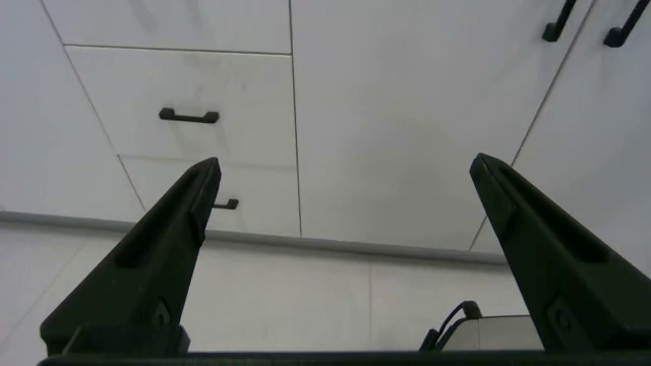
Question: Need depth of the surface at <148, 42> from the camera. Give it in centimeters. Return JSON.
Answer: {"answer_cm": 51.5}

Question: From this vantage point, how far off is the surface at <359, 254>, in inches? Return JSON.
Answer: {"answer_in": 34.0}

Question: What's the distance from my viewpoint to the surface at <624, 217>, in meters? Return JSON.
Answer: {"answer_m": 0.652}

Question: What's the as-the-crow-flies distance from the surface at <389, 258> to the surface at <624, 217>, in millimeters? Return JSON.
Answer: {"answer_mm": 487}

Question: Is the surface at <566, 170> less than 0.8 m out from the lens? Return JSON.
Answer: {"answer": true}

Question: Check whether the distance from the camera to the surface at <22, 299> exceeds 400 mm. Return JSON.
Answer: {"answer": true}

